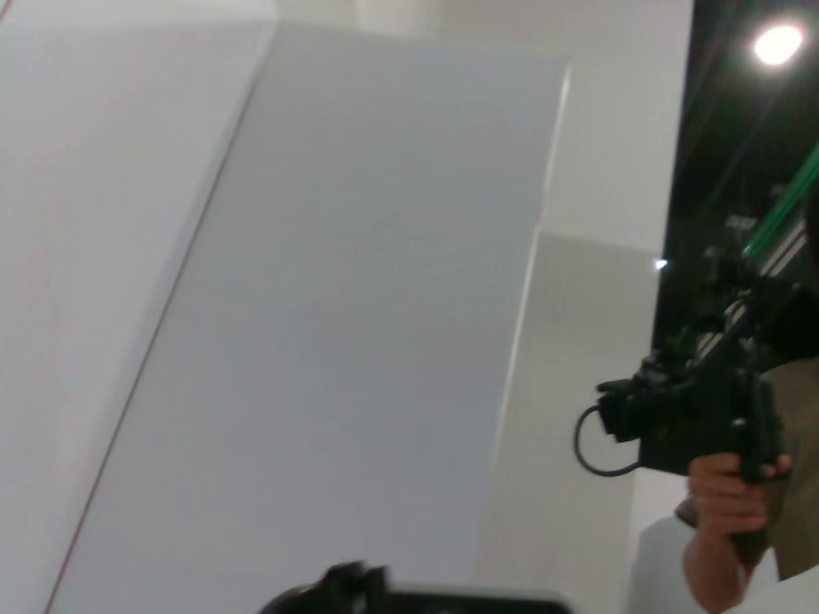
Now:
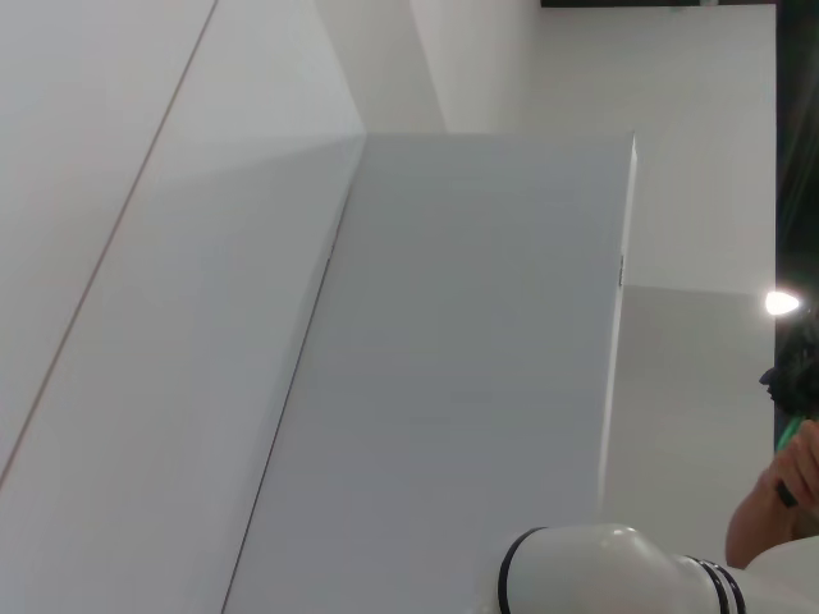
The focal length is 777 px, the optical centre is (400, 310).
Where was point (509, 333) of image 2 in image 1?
[420, 258]
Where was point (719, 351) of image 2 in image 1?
[605, 302]
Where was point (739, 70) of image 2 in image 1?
[655, 24]
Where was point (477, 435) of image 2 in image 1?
[376, 364]
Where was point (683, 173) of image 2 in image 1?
[591, 121]
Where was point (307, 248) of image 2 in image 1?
[203, 140]
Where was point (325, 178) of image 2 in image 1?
[230, 62]
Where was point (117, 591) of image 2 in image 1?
out of view
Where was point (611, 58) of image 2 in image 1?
out of view
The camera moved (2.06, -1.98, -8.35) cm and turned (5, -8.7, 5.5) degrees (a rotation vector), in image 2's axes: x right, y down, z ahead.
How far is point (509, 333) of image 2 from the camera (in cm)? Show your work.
Same point in image 1: (420, 258)
Lens distortion: small
Corrected for the turn = (420, 258) rotated by (-5, 8.7, -5.5) degrees = (537, 318)
Shift in x = 537 - 509 = 28 px
Pixels from centre = 537 - 400 = 137 px
Depth = (focal length × move right - pixels from centre × move ahead) / shift = (777 × 2.06 - 137 × (-8.35)) / 28 = (1600.62 - (-1143.95)) / 28 = 2744.57 / 28 = 98.0 cm
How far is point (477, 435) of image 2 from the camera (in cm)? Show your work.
Same point in image 1: (376, 364)
Lens distortion: small
Corrected for the turn = (376, 364) rotated by (-5, 8.7, -5.5) degrees = (503, 430)
Shift in x = 503 - 477 = 26 px
Pixels from centre = 503 - 400 = 103 px
Depth = (focal length × move right - pixels from centre × move ahead) / shift = (777 × 2.06 - 103 × (-8.35)) / 26 = (1600.62 - (-860.05)) / 26 = 2460.67 / 26 = 94.6 cm
